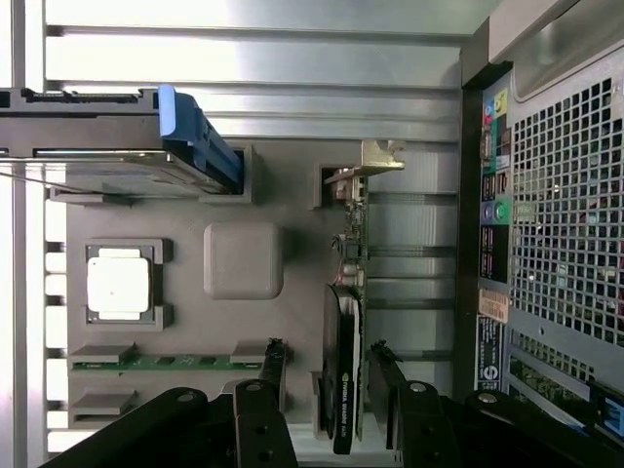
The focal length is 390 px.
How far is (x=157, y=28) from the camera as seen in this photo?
0.283 meters

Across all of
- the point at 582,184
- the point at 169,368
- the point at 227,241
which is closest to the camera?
the point at 227,241

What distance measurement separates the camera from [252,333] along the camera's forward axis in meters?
0.284

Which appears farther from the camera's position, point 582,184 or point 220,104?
point 220,104

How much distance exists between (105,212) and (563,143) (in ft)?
0.951

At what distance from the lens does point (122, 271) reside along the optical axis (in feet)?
0.867

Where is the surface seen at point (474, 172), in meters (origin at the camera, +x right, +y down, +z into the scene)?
(0.115, -0.047, 0.269)

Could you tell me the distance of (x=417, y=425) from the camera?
0.084m

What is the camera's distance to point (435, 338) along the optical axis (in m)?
0.291

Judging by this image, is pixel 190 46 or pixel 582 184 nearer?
pixel 582 184

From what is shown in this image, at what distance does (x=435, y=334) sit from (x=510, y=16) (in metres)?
0.213

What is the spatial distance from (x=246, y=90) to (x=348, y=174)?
151 millimetres

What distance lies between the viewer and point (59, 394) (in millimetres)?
287

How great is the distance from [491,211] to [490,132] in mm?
53

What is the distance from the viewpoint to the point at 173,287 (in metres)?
0.281

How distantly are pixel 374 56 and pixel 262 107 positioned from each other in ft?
0.303

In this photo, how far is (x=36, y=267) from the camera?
0.285 m

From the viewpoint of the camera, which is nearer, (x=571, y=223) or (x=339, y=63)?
(x=571, y=223)

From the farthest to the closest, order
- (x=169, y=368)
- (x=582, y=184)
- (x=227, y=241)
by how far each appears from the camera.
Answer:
(x=169, y=368) > (x=582, y=184) > (x=227, y=241)

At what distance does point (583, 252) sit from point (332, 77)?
7.90 inches

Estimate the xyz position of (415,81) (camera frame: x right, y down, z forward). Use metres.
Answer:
(0.078, -0.118, 0.286)

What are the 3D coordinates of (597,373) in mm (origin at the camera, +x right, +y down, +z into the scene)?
(123, 58, 162)

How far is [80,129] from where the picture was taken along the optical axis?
129mm
